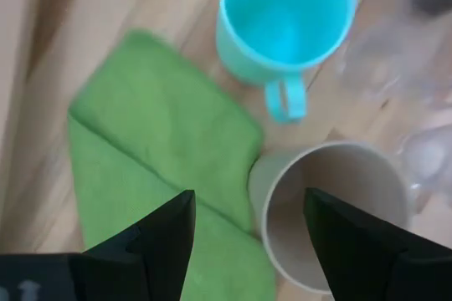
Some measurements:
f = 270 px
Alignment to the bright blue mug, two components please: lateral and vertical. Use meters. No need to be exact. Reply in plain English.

Needs 0.04 metres to the right and 0.07 metres up to point at the bright blue mug.

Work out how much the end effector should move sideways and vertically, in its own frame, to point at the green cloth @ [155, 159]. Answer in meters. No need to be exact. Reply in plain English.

To line the gripper up with the green cloth @ [155, 159] in its own frame, it should move 0.07 metres to the left and 0.03 metres down.

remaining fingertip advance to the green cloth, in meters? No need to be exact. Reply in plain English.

The green cloth: 0.13 metres.

